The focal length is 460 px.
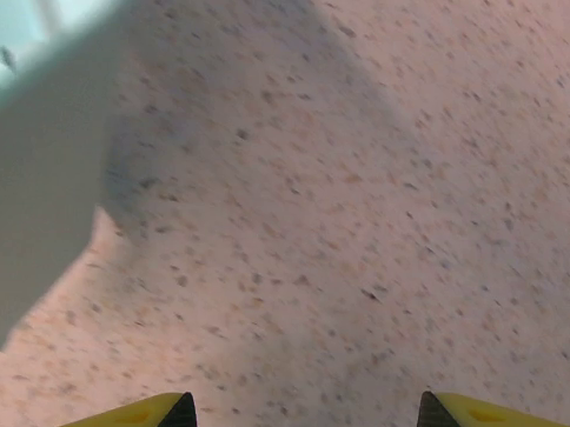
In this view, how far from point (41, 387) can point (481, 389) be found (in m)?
0.154

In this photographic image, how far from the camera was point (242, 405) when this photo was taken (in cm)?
14.9

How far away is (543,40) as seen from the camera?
8.27 inches

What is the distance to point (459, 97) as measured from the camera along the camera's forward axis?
192 mm

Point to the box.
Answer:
(5, 193)

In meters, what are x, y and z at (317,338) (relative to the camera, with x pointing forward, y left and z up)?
(0.159, -0.011, -0.044)

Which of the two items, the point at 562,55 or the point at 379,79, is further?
the point at 562,55

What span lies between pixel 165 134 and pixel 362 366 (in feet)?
0.347

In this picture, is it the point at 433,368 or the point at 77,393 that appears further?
the point at 433,368

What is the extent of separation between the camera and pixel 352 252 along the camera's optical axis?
16.8 cm

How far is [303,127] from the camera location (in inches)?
6.76

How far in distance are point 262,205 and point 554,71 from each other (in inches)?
5.97

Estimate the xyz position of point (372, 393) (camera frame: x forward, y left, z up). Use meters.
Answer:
(0.160, -0.031, -0.065)

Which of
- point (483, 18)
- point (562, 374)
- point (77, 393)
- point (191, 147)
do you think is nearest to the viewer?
point (77, 393)

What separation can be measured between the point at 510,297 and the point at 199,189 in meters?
0.130

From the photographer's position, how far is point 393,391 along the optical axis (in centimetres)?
16.3

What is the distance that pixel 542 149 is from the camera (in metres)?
0.199

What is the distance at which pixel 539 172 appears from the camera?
0.197 metres
